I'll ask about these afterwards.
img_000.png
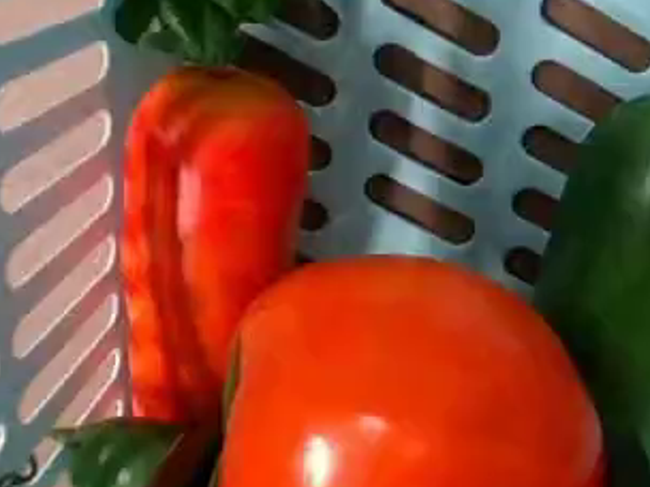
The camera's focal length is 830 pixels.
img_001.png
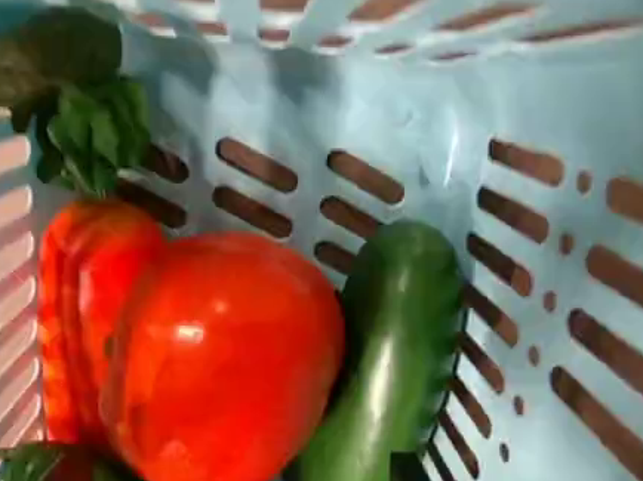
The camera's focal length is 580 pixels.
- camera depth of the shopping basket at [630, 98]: 12.9 cm
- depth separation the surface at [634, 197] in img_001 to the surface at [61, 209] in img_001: 5.5 cm
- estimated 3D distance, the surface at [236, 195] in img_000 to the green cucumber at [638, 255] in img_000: 9.3 cm
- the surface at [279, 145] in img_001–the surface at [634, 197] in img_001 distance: 11.9 cm
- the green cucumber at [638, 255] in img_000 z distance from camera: 18.5 cm
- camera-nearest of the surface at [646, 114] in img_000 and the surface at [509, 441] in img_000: The surface at [509, 441] in img_000
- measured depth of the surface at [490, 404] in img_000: 11.7 cm
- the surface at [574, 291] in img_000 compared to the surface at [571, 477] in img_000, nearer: The surface at [571, 477] in img_000
